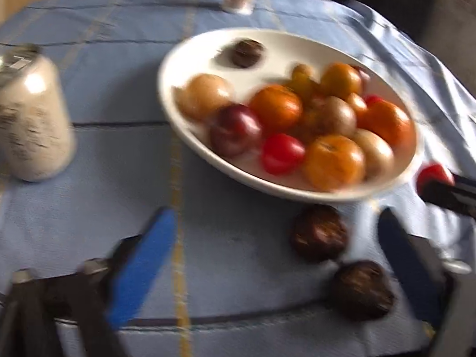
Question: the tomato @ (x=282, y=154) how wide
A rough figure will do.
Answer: Around 30 mm across.

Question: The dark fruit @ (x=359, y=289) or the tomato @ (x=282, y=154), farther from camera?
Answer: Farther: the tomato

